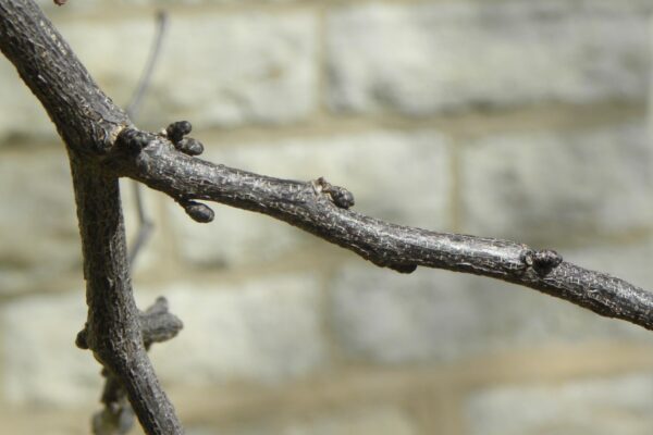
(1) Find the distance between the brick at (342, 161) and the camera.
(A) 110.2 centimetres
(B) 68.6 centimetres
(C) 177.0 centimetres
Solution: (A) 110.2 centimetres
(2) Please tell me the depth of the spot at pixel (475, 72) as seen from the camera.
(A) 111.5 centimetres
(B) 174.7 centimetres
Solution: (A) 111.5 centimetres
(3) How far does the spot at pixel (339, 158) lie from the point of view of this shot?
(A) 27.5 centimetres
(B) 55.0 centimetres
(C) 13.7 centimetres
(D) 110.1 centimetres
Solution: (D) 110.1 centimetres
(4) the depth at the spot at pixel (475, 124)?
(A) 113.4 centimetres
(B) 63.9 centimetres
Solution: (A) 113.4 centimetres
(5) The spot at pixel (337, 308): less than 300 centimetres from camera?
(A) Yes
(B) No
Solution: (A) Yes
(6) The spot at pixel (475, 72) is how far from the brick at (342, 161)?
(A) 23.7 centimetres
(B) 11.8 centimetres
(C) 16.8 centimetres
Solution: (B) 11.8 centimetres
